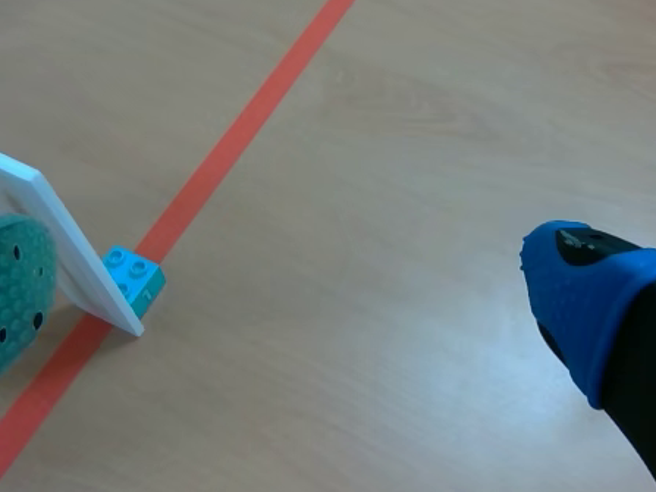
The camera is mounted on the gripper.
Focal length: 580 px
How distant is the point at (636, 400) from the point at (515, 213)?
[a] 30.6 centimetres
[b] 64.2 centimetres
[a] 30.6 centimetres
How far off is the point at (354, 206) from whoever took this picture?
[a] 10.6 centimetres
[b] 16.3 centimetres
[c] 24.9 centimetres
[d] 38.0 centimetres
[d] 38.0 centimetres
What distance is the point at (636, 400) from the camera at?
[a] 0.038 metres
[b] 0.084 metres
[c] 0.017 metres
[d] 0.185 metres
[b] 0.084 metres
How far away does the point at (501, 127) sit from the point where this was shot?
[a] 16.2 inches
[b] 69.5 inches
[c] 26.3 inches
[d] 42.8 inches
[a] 16.2 inches
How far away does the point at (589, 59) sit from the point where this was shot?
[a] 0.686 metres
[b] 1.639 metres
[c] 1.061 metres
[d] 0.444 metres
[d] 0.444 metres
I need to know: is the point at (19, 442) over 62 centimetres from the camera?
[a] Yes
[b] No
[b] No
